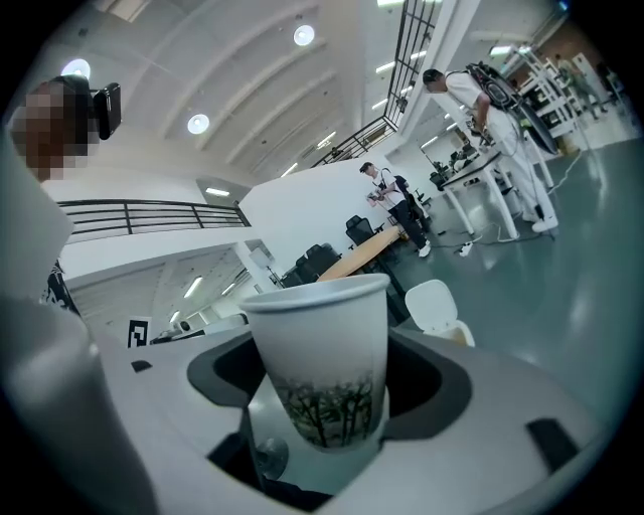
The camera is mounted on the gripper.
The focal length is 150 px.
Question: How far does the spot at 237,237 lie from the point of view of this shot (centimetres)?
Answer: Its depth is about 336.0 centimetres.

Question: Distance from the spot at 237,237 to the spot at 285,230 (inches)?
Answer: Around 46.7 inches.

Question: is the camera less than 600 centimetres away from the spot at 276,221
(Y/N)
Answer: Y

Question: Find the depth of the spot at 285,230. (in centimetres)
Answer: Roughly 383.2 centimetres.

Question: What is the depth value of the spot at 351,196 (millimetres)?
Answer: About 3333 millimetres.

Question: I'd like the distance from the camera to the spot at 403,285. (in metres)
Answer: Looks like 1.782 metres.

